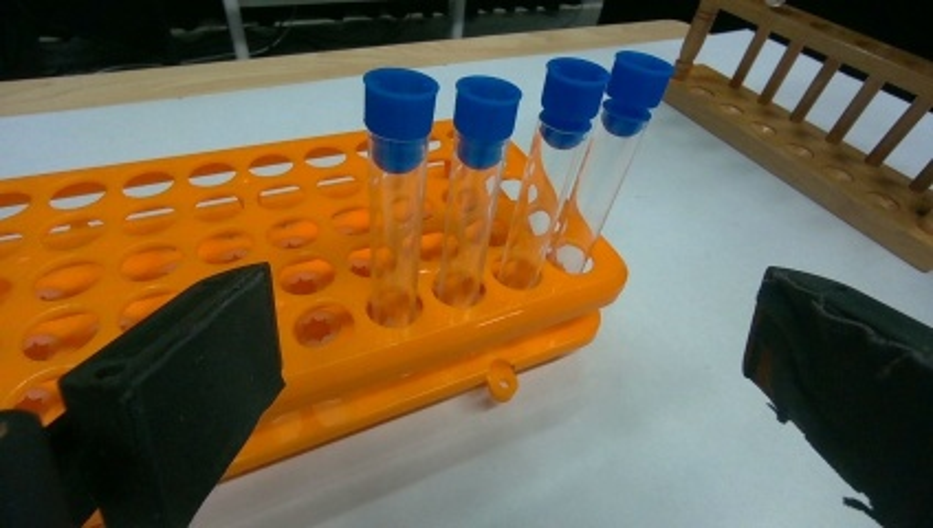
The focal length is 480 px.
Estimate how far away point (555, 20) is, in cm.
233.5
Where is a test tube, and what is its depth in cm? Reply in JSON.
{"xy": [399, 89], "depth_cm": 10.3}
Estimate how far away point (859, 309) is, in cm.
6.8
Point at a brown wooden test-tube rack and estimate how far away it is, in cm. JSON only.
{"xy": [883, 201], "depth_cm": 29.8}
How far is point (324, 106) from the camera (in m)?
0.330
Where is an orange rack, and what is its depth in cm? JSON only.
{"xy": [117, 232], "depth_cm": 16.3}
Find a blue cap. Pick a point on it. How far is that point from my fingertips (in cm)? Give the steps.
Where the fingertips would meet: pixel (507, 296), depth ≈ 11.4 cm
Blue cap: pixel (487, 93), depth ≈ 11.5 cm
Ahead = object depth - fingertip depth = 11.5 - 11.4 = 0.1 cm
Right of the fingertips ≈ -0.5 cm
Down from the fingertips ≈ -4.9 cm
Straight-line distance = √(ahead² + right² + down²) = √(0.1² + (-0.5)² + (-4.9)²) = 4.9 cm
